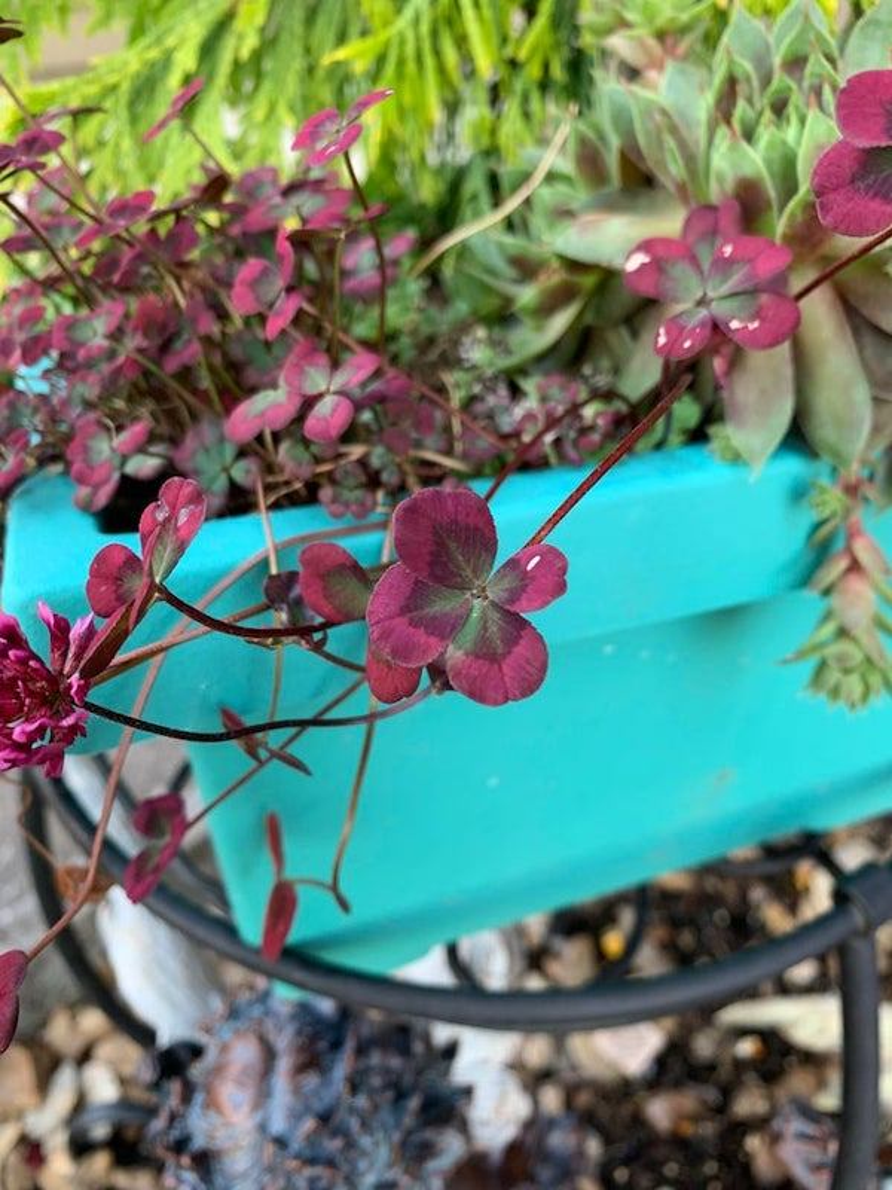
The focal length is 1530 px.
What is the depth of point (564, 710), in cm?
31.8
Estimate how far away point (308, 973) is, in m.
0.32
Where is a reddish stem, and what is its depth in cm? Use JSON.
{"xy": [376, 252], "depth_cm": 30.9}
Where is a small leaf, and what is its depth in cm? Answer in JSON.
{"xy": [830, 381], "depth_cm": 29.3}
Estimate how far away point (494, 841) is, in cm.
33.5
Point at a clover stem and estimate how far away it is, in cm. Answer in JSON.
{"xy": [251, 728], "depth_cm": 23.1}
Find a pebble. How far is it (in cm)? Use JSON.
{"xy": [619, 1049], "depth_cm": 48.2}
